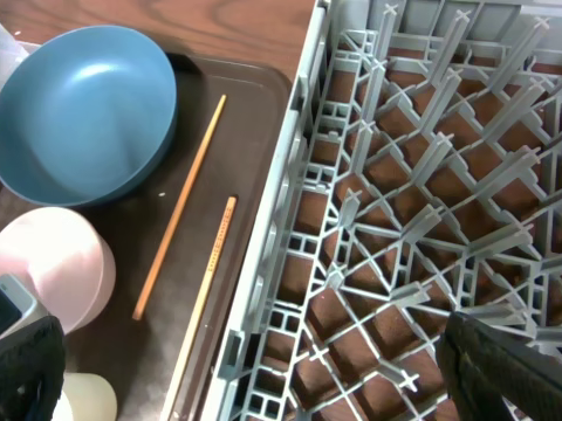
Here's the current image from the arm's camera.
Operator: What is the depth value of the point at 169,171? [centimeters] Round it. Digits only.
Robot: 38
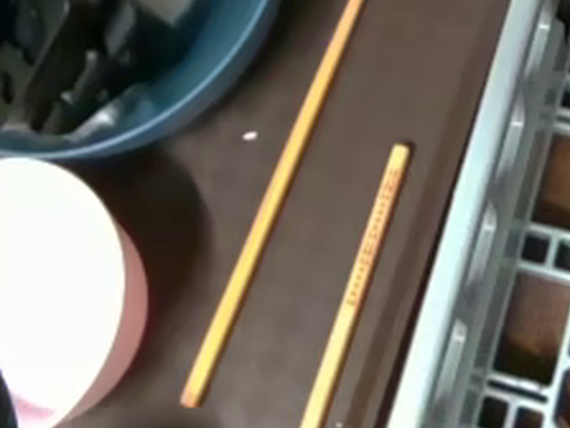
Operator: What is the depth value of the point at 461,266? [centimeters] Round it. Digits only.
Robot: 25
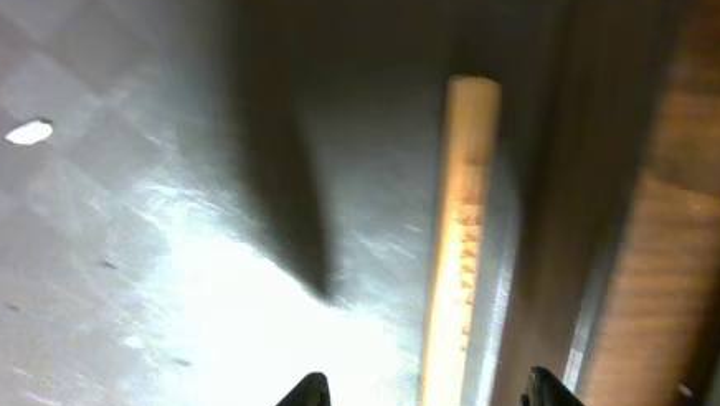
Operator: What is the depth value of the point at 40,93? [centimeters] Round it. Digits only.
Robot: 9
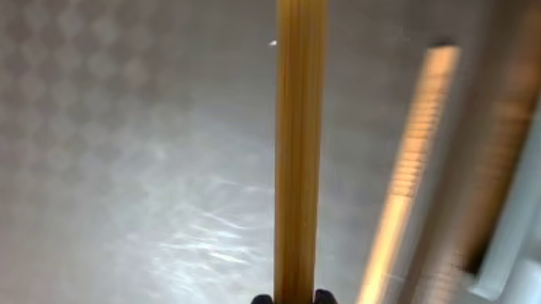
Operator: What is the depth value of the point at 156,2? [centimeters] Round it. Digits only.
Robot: 22
